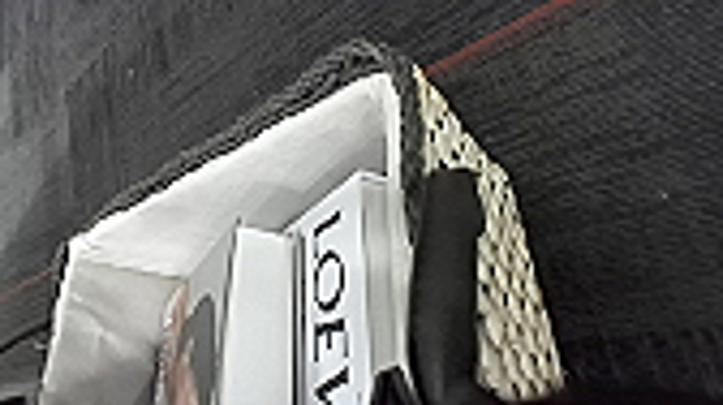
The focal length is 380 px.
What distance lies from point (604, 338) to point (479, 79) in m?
0.22

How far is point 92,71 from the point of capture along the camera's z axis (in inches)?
29.20

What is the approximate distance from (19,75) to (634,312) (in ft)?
4.44

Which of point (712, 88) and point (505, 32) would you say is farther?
point (505, 32)

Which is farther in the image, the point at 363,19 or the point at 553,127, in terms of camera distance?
the point at 363,19

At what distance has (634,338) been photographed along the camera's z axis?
25.0 centimetres

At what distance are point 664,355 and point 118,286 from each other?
44.6 cm

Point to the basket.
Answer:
(505, 282)

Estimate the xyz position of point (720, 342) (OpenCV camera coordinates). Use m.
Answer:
(0.225, 0.083, 0.227)

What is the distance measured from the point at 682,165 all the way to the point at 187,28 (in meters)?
0.62

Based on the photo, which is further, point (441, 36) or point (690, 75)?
point (441, 36)

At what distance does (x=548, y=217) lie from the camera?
0.28 m

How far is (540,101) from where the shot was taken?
0.29 meters

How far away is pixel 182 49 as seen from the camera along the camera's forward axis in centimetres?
57.6

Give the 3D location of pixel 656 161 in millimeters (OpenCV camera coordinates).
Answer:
(202, -29, 247)

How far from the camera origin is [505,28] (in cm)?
30.5

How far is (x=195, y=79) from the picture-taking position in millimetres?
554

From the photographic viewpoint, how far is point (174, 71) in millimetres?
589
